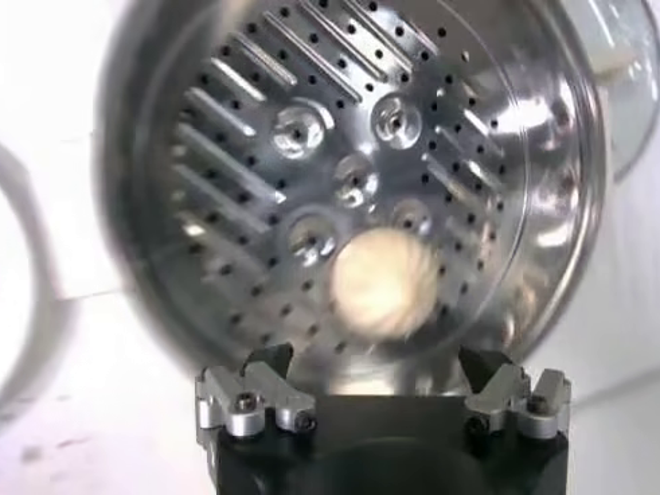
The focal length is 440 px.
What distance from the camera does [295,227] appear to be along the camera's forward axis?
1.000 ft

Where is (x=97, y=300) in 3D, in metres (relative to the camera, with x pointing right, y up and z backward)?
(-0.218, -0.050, -0.425)

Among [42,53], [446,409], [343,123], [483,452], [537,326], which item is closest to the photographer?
[483,452]

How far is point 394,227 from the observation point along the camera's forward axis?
32.3cm

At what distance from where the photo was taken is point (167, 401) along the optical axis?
44.6cm

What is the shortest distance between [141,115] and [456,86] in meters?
0.222

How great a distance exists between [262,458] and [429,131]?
26.3 centimetres

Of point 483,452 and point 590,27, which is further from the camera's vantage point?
point 590,27

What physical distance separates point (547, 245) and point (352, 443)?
22.3 cm

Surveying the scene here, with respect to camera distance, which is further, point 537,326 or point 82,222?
point 82,222

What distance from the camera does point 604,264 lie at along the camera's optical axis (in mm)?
544

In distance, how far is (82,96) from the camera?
40.7 centimetres

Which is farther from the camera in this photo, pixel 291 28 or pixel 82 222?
pixel 82 222

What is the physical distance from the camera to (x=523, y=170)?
1.079 ft

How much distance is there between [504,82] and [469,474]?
0.965 feet

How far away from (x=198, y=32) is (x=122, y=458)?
39.8 cm

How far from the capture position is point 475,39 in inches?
12.65

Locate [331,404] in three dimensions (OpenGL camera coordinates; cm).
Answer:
(0.1, -5.8, -16.3)

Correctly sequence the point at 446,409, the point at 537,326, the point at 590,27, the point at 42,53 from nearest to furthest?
the point at 446,409
the point at 537,326
the point at 42,53
the point at 590,27

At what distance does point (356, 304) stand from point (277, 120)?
0.441ft

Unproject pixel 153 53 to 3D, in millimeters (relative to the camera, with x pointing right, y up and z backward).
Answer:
(-92, 102, -236)

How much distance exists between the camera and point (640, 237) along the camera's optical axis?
1.811ft

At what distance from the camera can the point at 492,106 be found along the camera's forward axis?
13.12 inches
